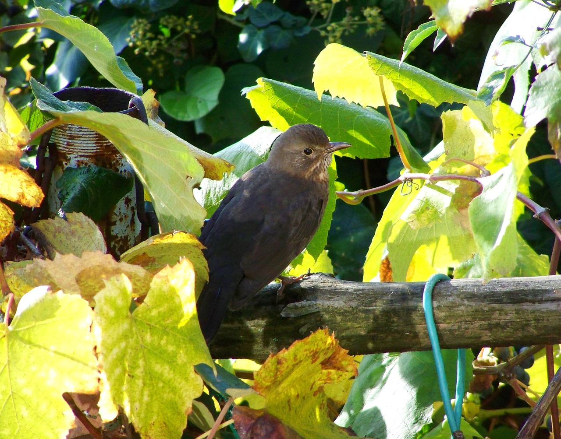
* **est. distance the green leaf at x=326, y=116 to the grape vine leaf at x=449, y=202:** 17.4 cm
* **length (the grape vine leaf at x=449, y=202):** 18.5 cm
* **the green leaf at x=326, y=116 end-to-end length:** 19.4 cm
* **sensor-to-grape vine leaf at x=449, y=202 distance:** 76.1 cm
